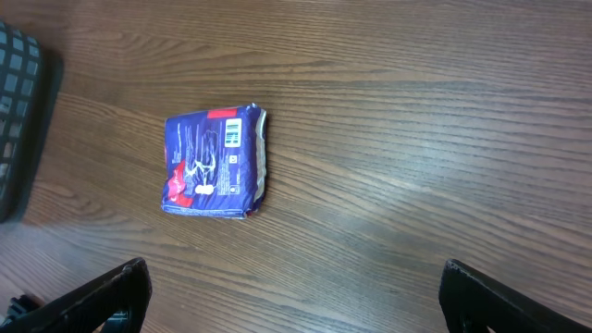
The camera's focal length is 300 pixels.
[request] Which direction, right or left, do you sweep the blue-purple packet located at (215, 138) to get it closer to the gripper, as the camera sees it?
[reply] right
[request] Nudging the barcode sideways with fingers on its right side in the camera's view: away from the gripper or toward the gripper?
[reply] away from the gripper
